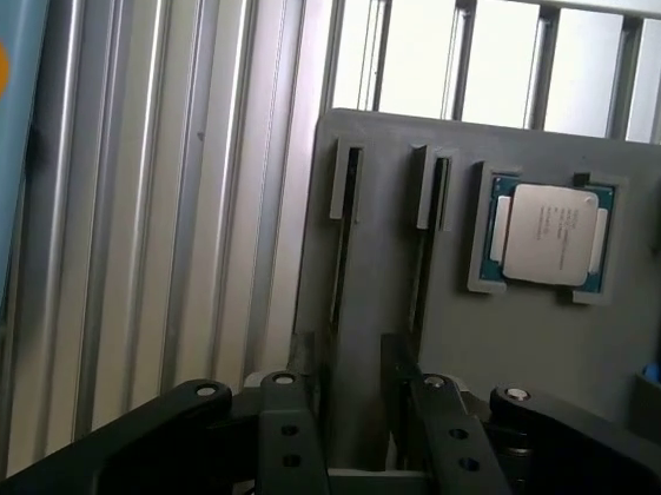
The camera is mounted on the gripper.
Q1. Measure the width of the processor chip from the image.
A1. 3.9 centimetres, roughly.

Q2. At what distance from the camera does the processor chip appear?
A2. Roughly 20.1 centimetres.

